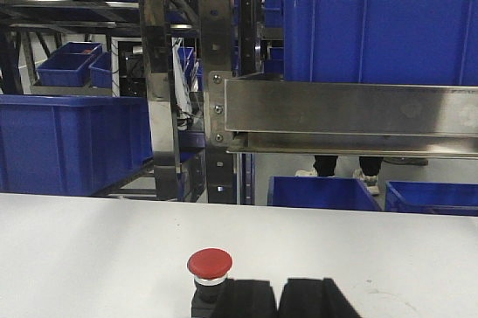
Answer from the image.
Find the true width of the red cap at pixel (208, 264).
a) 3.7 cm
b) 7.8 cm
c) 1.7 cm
a) 3.7 cm
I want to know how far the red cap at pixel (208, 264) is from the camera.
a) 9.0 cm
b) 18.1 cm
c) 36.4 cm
c) 36.4 cm
